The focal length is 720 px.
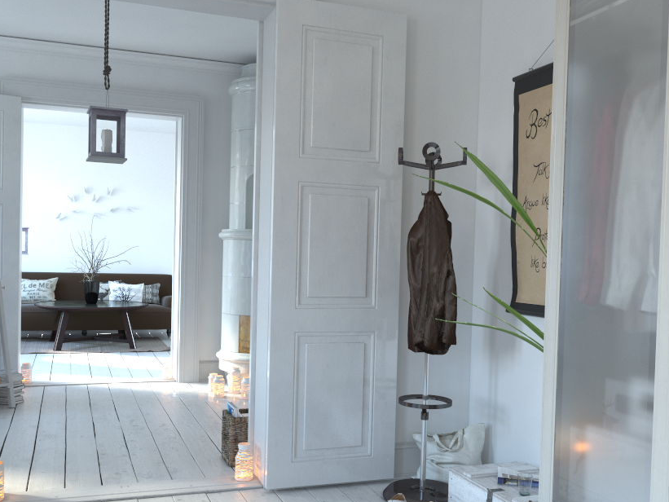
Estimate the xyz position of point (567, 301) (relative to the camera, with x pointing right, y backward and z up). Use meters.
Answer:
(1.47, -4.55, -0.32)

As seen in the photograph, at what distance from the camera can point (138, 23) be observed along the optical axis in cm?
536

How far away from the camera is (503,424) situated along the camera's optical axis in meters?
3.56

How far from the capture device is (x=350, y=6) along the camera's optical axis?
11.6ft

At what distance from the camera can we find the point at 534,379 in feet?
11.0

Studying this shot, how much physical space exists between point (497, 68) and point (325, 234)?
4.07ft

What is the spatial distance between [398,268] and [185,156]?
10.7 feet

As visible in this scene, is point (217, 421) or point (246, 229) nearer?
point (217, 421)

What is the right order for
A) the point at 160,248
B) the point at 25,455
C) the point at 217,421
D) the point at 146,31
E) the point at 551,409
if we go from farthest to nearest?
1. the point at 160,248
2. the point at 146,31
3. the point at 217,421
4. the point at 25,455
5. the point at 551,409

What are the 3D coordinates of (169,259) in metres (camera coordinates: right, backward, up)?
(-2.34, -10.20, -0.12)

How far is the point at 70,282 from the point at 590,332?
23.5 ft

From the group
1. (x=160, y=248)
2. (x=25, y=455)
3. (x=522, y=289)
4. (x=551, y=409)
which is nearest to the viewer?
(x=551, y=409)

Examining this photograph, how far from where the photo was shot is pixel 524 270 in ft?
11.2

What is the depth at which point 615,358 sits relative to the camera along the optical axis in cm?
422

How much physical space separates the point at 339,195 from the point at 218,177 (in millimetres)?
3132

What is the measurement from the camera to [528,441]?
3365 millimetres

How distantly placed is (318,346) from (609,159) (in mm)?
2249

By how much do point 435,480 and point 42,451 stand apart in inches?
86.5

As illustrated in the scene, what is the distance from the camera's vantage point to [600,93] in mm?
4667

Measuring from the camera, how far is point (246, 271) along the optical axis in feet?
19.6

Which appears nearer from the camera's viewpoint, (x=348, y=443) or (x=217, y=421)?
(x=348, y=443)

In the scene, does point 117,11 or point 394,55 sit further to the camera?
point 117,11

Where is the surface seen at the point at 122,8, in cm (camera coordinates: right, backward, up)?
(-147, -505, 167)
